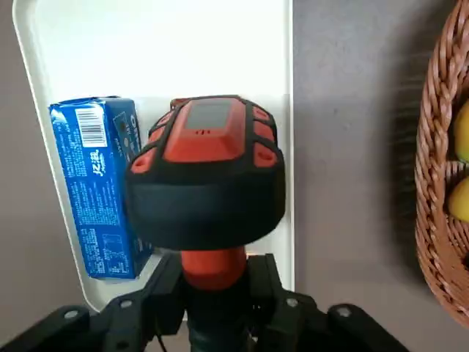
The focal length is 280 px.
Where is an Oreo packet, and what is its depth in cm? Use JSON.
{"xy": [91, 187], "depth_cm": 26.1}
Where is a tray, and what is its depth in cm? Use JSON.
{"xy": [168, 44], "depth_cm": 27.0}
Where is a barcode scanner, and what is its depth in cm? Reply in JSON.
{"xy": [209, 176], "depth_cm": 8.2}
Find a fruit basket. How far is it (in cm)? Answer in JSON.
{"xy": [434, 191], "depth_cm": 21.7}
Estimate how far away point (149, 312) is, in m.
0.107
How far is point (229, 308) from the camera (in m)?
0.116
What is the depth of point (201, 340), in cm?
12.2
